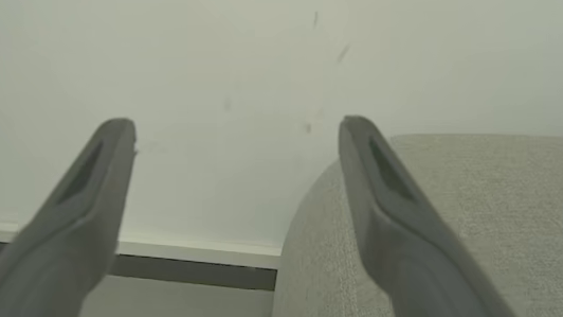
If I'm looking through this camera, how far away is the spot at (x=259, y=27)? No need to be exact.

About 53 centimeters

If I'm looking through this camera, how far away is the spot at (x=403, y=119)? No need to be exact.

About 57 centimeters

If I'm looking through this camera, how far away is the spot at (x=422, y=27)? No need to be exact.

About 52 centimeters

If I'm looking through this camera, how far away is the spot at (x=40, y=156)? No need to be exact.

About 63 centimeters

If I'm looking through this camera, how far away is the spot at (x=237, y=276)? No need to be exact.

About 69 centimeters

